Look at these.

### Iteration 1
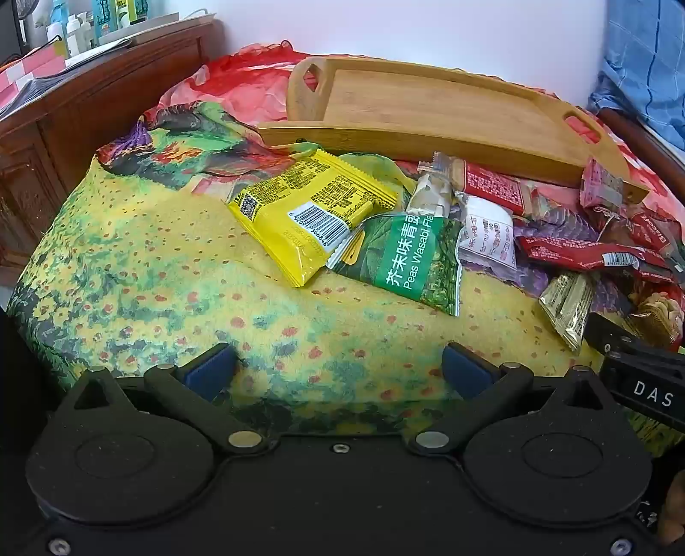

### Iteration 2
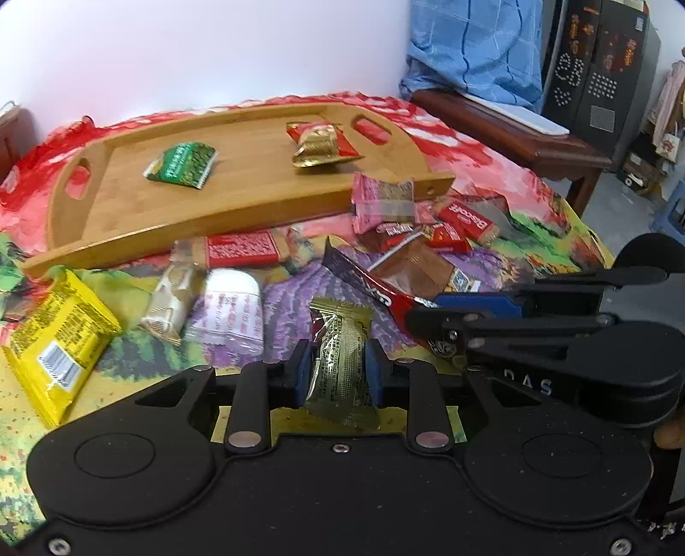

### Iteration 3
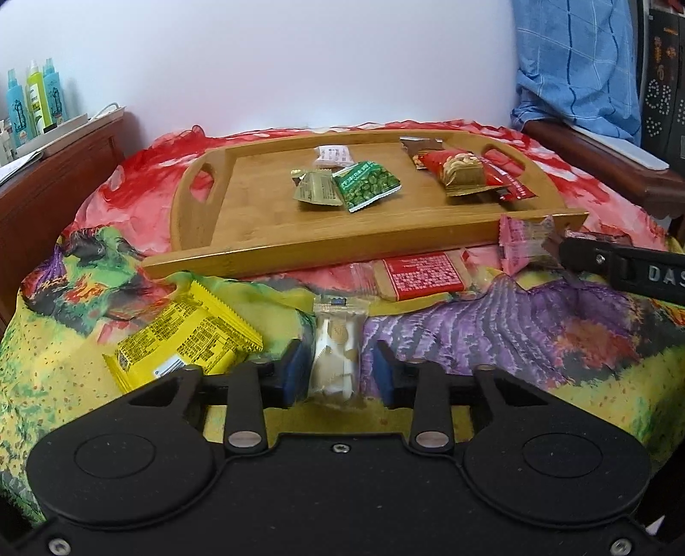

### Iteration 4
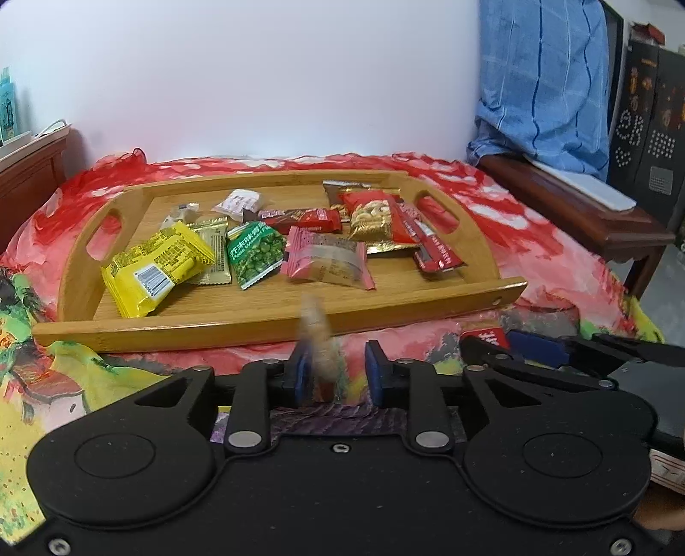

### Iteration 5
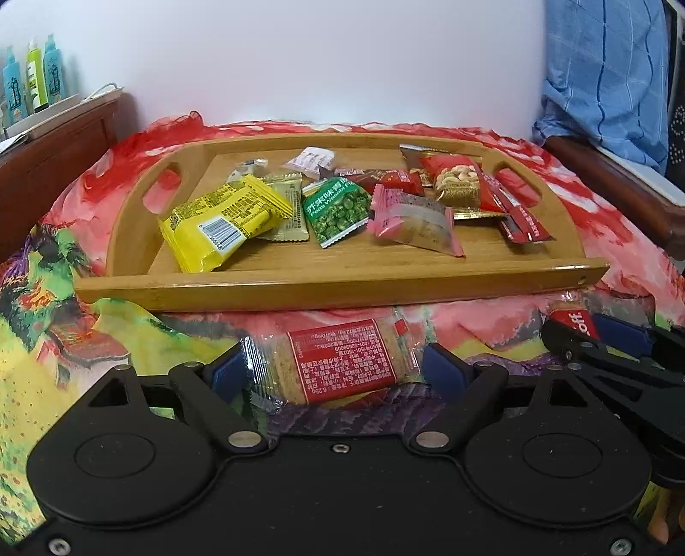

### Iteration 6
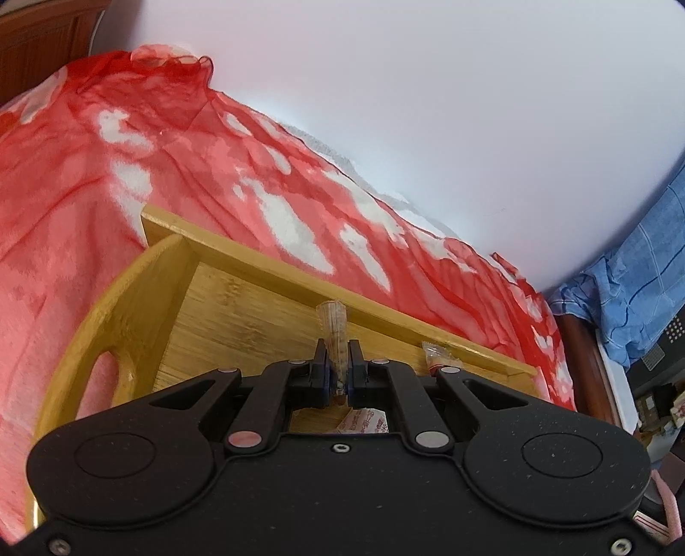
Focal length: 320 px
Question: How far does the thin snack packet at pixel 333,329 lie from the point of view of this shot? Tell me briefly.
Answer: It's 12.6 centimeters away.

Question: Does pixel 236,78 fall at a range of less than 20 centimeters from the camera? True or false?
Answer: false

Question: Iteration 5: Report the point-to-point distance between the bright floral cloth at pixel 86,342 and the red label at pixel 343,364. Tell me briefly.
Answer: Looks like 15.7 centimeters.

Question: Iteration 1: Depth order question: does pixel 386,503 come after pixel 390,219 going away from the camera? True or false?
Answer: false

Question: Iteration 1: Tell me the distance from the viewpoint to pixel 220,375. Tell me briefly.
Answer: Depth: 11.8 centimeters.

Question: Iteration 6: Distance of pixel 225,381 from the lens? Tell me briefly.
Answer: Roughly 8.5 centimeters from the viewpoint.

